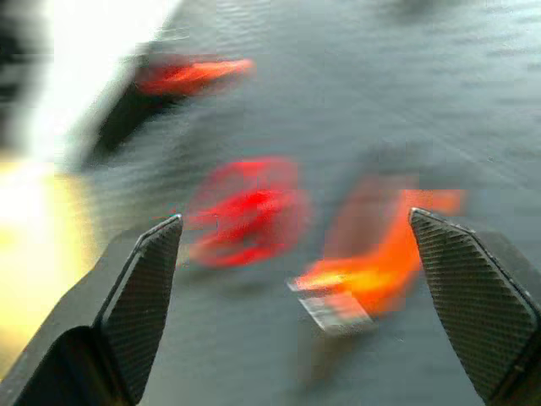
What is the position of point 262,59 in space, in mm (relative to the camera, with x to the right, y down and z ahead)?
(-6, -147, 341)

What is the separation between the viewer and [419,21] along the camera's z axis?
0.825ft

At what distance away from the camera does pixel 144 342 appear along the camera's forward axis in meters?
0.072

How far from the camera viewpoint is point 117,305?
61 millimetres

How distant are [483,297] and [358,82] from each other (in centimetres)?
23.0

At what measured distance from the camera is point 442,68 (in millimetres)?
231

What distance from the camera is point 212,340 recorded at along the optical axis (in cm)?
27.9

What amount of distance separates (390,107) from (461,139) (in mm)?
56

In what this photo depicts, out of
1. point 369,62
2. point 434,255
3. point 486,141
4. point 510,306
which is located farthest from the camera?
point 369,62

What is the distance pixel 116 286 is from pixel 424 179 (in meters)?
0.203

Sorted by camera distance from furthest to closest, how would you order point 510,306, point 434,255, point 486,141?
1. point 486,141
2. point 434,255
3. point 510,306

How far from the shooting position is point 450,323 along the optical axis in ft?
0.275

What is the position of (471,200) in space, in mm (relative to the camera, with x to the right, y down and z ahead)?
(121, -1, 197)

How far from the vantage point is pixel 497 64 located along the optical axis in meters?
0.212

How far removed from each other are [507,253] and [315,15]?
31.3 cm

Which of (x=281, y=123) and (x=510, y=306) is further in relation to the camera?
(x=281, y=123)

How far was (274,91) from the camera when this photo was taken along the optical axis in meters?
0.317

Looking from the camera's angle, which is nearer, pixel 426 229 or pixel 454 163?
pixel 426 229

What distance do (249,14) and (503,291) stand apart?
1.298 feet

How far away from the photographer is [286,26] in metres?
0.337

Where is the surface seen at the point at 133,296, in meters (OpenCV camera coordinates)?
(-0.027, 0.019, 0.067)

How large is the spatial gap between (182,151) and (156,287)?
0.303 metres

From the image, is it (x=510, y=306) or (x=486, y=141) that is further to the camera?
(x=486, y=141)
